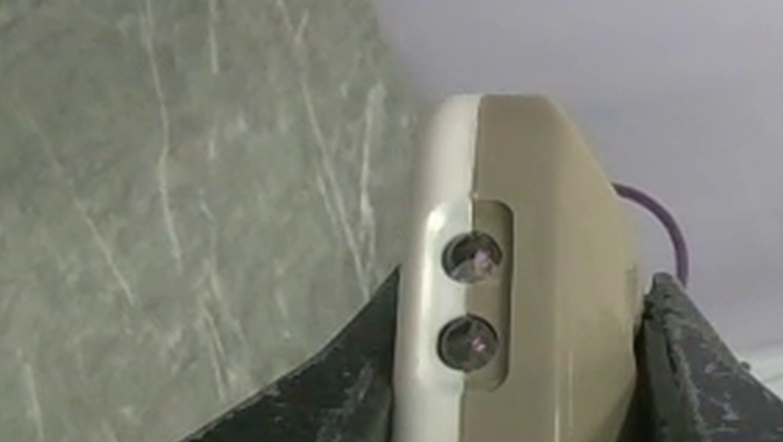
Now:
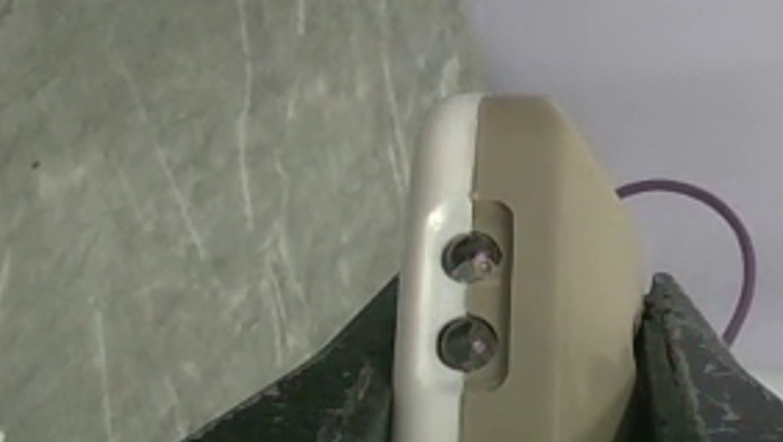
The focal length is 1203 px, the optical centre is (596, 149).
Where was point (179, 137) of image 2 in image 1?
[97, 187]
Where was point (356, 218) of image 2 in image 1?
[290, 250]
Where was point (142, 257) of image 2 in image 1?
[69, 307]
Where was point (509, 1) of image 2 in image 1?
[429, 23]
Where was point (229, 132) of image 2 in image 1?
[148, 177]
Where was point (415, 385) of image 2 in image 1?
on the gripper
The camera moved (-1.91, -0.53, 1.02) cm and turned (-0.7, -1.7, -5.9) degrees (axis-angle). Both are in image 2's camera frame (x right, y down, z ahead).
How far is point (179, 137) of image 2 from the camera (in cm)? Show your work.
In image 1: (97, 187)
Lens distortion: small
With the camera's turn undone = (97, 187) rotated by (0.7, 1.7, 5.9) degrees = (138, 123)
Parallax in x = 138 - 179 = -41 px
Pixels from centre = 138 - 596 = -458 px
Depth = (focal length · move right - pixels from centre · move ahead) / parallax = (1203 · (-1.91) - (-458) · 1.02) / (-41) = (-2297.73 - (-467.16)) / (-41) = -1830.57 / (-41) = 44.6 cm
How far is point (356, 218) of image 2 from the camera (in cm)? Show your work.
In image 1: (290, 250)
Lens distortion: small
With the camera's turn undone = (290, 250) rotated by (0.7, 1.7, 5.9) degrees = (320, 205)
Parallax in x = 320 - 356 = -36 px
Pixels from centre = 320 - 596 = -276 px
Depth = (focal length · move right - pixels from centre · move ahead) / parallax = (1203 · (-1.91) - (-276) · 1.02) / (-36) = (-2297.73 - (-281.52)) / (-36) = -2016.21 / (-36) = 56.0 cm
